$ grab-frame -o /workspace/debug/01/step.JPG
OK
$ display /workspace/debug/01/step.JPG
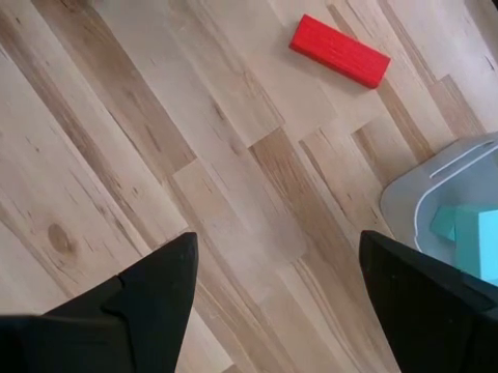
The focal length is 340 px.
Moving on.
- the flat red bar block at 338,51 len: 9.0 cm
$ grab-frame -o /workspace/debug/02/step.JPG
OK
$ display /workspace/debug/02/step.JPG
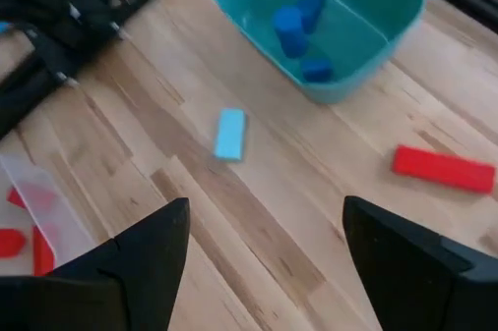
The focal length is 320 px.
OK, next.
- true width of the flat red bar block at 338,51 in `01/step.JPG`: 3.2 cm
